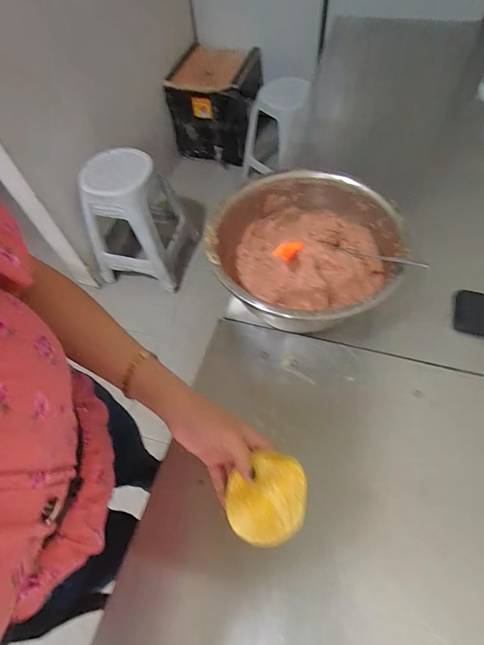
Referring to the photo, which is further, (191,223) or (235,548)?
(191,223)

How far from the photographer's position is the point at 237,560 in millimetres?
416

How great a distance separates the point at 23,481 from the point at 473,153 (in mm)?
932

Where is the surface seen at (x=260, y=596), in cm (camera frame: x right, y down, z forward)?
(2.1, 31.0, 39.6)

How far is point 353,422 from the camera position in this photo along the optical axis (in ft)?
1.59

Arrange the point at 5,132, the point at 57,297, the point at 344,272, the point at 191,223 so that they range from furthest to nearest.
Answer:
1. the point at 191,223
2. the point at 5,132
3. the point at 344,272
4. the point at 57,297

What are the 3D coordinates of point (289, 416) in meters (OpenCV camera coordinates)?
(0.066, 0.132, 0.491)

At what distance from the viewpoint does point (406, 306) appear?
1.863 feet

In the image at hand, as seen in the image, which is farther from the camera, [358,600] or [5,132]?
[5,132]

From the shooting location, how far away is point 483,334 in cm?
53.4

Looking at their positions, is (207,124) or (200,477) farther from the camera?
(207,124)

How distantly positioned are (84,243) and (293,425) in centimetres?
126.6

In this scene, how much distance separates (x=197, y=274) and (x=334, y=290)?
1.12 m

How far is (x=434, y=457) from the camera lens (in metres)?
0.45

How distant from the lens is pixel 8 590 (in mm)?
202

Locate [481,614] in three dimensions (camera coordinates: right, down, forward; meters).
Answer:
(0.253, 0.308, 0.370)

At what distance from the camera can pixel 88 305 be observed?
381mm

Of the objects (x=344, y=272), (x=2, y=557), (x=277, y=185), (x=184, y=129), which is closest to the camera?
(x=2, y=557)

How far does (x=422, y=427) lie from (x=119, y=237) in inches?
60.23

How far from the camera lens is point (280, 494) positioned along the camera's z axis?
35.6cm

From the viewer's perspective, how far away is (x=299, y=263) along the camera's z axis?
49.2 cm

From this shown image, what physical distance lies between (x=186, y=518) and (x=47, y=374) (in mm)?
302

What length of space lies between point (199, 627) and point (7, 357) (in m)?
0.37
